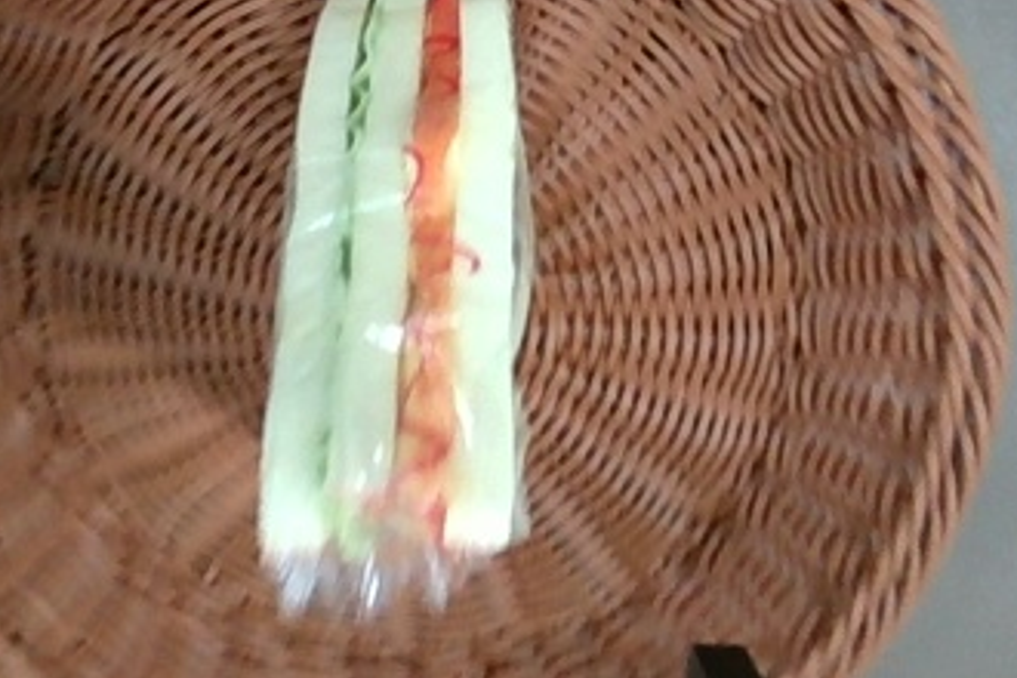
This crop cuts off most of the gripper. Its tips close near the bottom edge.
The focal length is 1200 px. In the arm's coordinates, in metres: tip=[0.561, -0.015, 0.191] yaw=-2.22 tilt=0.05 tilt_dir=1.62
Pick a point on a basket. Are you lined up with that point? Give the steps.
Basket: pixel (762, 368)
Spot straight below the gripper: (376, 492)
Offset right in the image ≈ 0.100 m
Offset up in the image ≈ -0.007 m (as if seen from straight overhead; perspective puts the point's pixel above the landing spot)
Image right, in the arm's axes = (cos(yaw), sin(yaw)) = (cos(-2.22), sin(-2.22)) = (-0.605, -0.797)
Image up, in the arm's axes = (-sin(yaw), cos(yaw)) = (0.797, -0.605)
Move = offset right × image right + offset up × image up = 0.100 × (-0.605, -0.797) + (-0.007) × (0.797, -0.605) = (-0.066, -0.075) m
Goal = tip + move = (0.561, -0.015) + (-0.066, -0.075) = (0.495, -0.090) m
Length of the move = √((-0.066)² + (-0.075)²) = 0.100 m
Lined up (within 0.02 m)? 0.100 ≥ 0.02, so no
